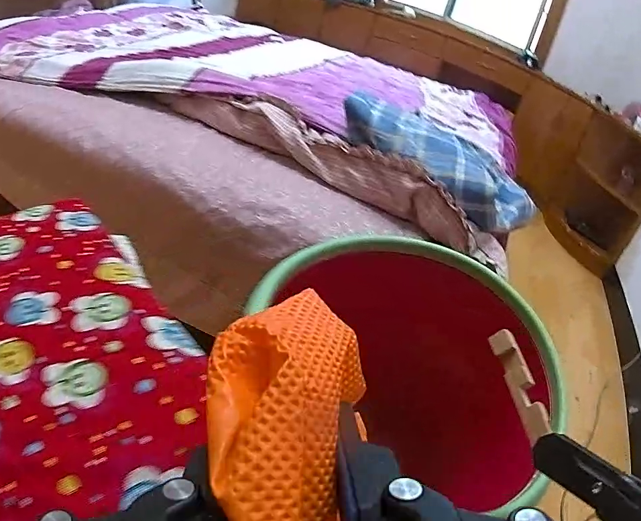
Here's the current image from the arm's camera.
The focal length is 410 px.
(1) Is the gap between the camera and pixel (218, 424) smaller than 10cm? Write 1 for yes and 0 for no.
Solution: 1
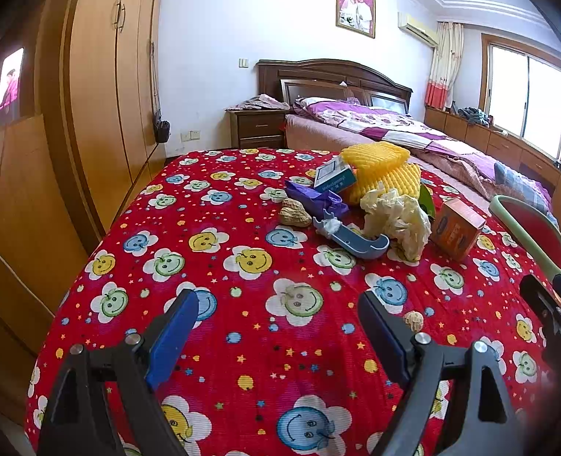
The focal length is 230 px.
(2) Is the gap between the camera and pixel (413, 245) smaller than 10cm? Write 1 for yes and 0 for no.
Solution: 0
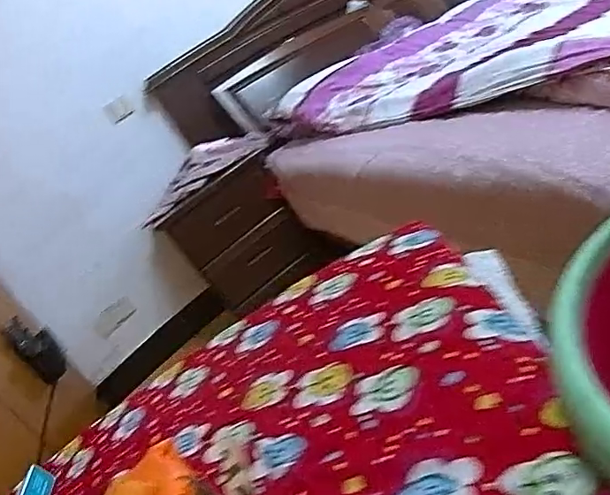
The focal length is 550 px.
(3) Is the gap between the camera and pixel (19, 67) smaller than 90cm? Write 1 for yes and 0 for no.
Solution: 0
